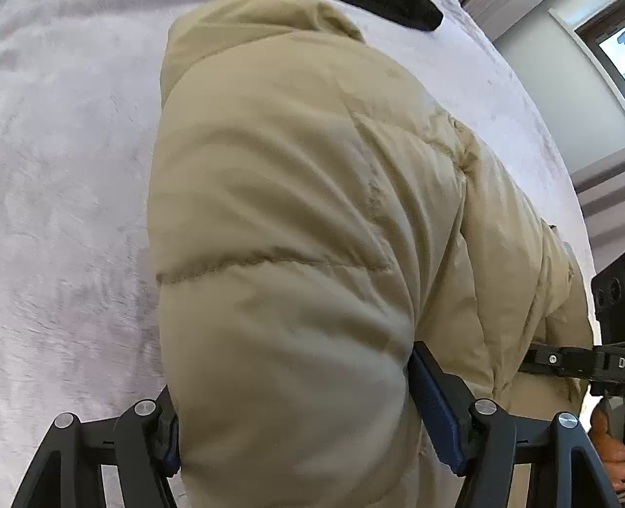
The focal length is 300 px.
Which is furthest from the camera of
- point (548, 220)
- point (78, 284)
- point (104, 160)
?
point (548, 220)

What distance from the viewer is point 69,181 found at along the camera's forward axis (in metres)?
0.165

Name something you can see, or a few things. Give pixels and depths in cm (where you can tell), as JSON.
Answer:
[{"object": "beige puffer jacket", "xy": [303, 236], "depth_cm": 7.7}, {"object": "pale lilac blanket", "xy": [42, 186]}]

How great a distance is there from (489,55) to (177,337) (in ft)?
3.253

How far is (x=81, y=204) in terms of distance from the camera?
16.5 centimetres

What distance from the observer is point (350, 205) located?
3.29 inches

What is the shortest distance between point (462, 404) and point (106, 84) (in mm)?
337

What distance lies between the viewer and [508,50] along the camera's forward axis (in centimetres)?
105.2

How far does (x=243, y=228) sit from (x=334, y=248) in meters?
0.024

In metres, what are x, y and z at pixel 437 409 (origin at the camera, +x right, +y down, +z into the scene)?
(0.036, 0.044, 0.074)

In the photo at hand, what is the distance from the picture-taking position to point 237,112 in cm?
8.1

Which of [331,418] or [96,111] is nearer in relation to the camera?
[331,418]

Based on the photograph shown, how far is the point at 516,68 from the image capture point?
3.419ft

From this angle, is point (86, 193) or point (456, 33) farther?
point (456, 33)

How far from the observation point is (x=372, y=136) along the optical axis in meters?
0.094

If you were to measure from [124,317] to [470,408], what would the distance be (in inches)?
6.93

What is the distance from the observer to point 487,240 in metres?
0.120

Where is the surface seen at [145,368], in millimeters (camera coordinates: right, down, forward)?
(-95, 64, 146)
